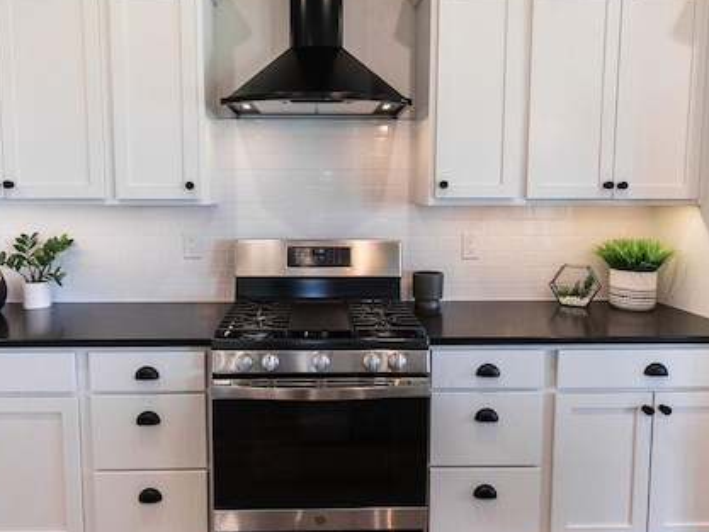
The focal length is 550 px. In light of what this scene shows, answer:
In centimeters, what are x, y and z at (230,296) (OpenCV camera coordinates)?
(-58, 14, 264)

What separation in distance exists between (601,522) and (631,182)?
52.7 inches

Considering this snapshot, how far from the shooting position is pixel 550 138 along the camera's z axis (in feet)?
7.37

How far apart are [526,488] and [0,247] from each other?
2.49 meters

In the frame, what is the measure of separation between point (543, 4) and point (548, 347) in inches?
53.0

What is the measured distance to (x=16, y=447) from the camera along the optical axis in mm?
2075

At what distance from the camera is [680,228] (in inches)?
97.3

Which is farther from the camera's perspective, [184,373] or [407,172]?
[407,172]

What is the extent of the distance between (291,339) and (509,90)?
1.31 metres

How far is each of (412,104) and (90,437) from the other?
184cm

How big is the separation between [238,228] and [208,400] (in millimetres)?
855

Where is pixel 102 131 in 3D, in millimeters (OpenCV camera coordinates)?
(-1011, -543, 2214)

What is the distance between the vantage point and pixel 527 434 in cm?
209

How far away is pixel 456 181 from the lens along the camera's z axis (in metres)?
2.28

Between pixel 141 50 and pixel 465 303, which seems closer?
pixel 141 50

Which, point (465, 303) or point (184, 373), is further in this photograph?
point (465, 303)

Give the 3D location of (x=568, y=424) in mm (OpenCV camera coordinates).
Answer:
(793, 581, 2082)

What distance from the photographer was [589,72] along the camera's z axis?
220 cm

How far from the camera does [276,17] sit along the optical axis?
8.06 ft

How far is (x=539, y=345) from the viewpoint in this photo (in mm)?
2042

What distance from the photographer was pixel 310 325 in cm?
210
